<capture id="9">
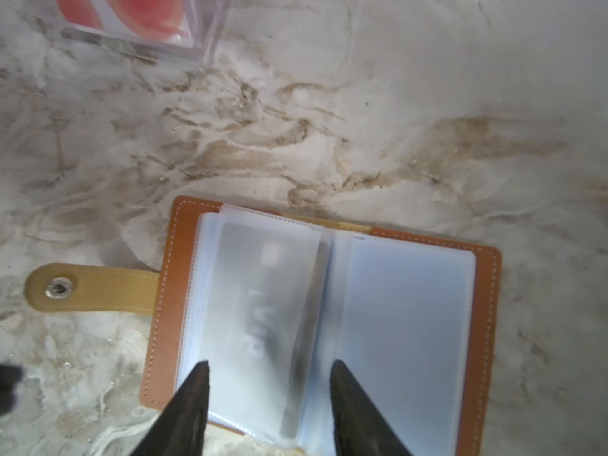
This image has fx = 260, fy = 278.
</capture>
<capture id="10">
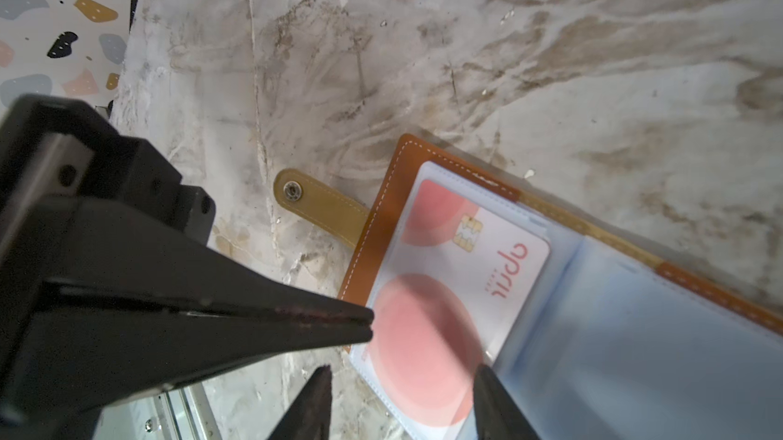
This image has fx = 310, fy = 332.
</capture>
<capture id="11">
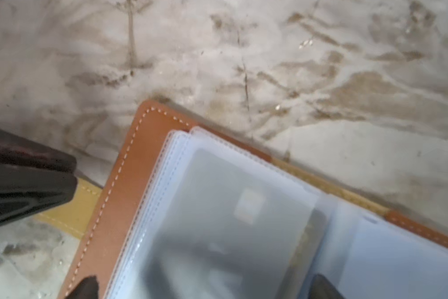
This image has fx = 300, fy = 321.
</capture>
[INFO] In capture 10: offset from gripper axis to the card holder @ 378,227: 10mm left, then 13mm up
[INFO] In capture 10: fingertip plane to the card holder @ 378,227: 63mm
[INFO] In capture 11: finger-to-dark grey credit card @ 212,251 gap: 18mm
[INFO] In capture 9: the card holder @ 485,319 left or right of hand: Right
